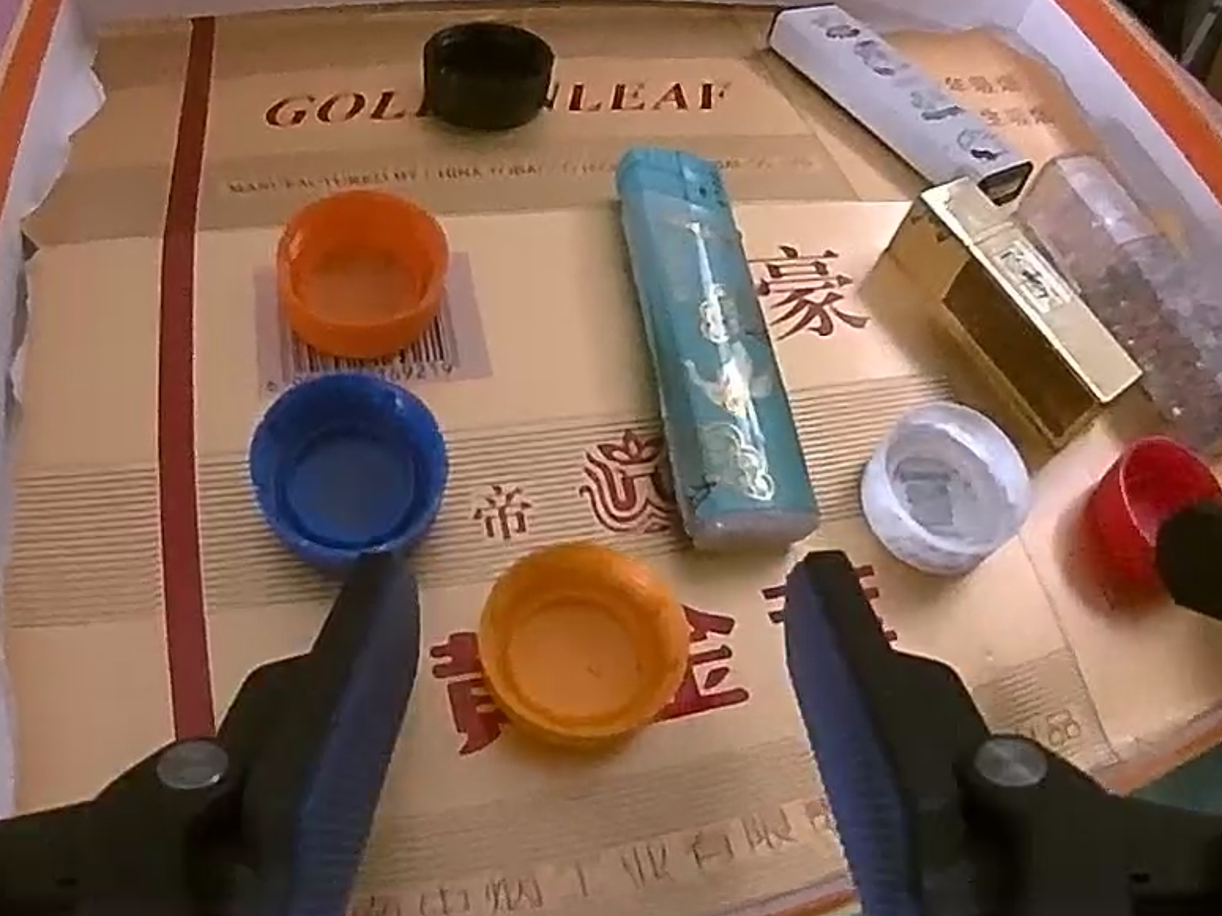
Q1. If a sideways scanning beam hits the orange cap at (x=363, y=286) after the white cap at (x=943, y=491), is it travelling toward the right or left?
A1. Left.

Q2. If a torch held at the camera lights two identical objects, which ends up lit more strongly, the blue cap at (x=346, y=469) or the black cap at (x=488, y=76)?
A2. The blue cap.

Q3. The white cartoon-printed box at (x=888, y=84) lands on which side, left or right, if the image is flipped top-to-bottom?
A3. Right.

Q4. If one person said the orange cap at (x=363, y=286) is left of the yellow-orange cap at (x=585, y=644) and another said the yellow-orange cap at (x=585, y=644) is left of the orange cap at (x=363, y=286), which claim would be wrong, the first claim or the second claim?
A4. The second claim.

